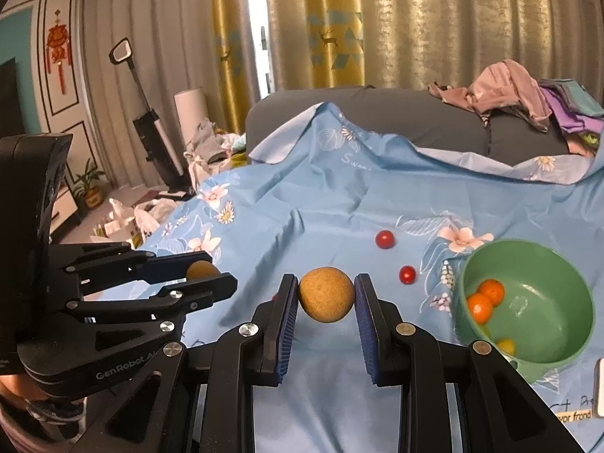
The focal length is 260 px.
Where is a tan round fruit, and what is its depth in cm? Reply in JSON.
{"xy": [326, 293], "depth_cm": 10.7}
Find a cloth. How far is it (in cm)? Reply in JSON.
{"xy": [505, 86], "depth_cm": 51.7}
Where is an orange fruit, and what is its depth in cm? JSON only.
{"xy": [490, 287], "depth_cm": 29.0}
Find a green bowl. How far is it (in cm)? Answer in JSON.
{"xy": [535, 315], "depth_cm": 25.6}
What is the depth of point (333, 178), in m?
0.638
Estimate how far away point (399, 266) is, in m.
0.393
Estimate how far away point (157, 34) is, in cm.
97.5
